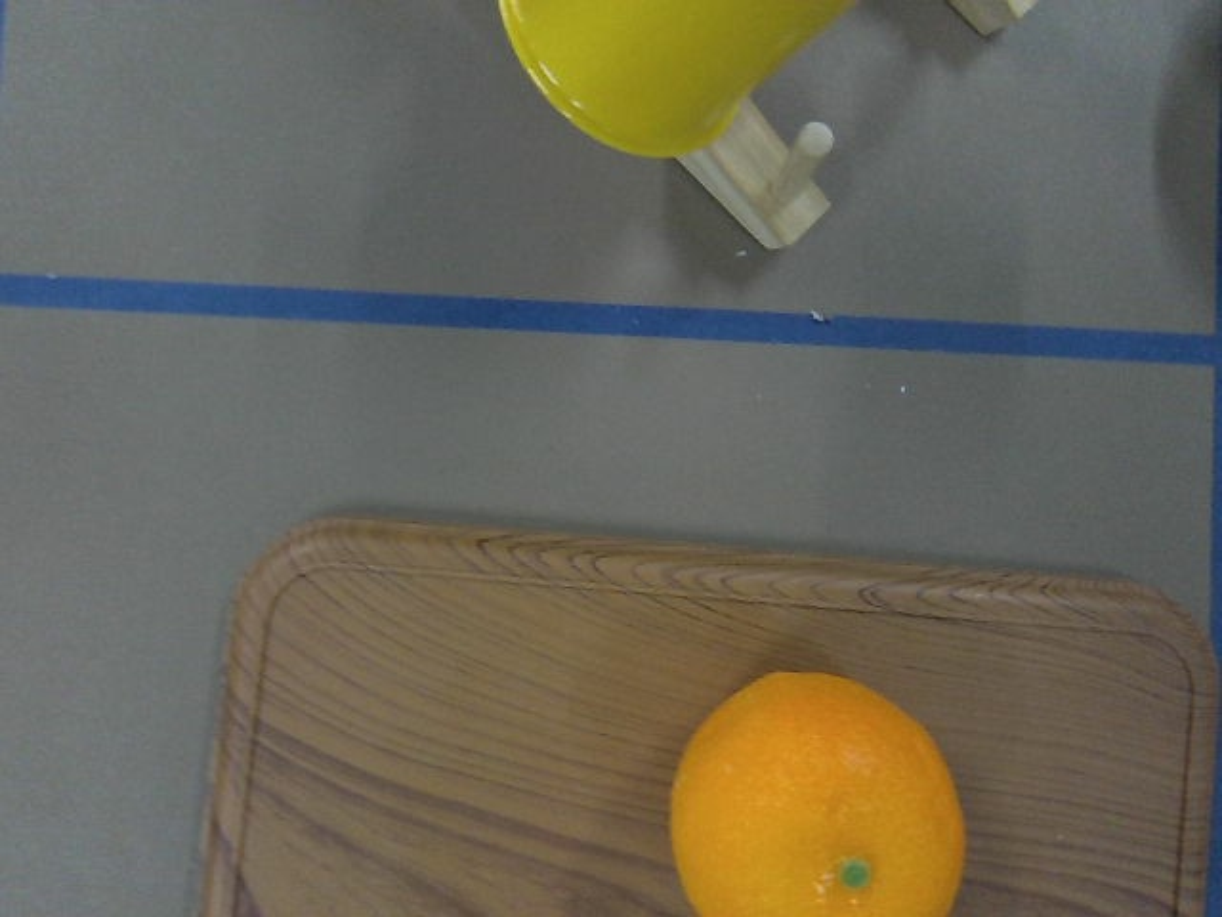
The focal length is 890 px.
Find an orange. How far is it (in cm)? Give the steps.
Pixel: (818, 799)
Edges: (671, 793), (957, 793)
Apparent size = 957 - 671 = 286 px
Actual size ≈ 7.2 cm
Distance = focal length × actual size / apparent size = 890 × 7.2 / 286 = 22.4 cm
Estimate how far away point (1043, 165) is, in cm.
28.9
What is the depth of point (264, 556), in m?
0.265
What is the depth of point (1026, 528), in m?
0.286
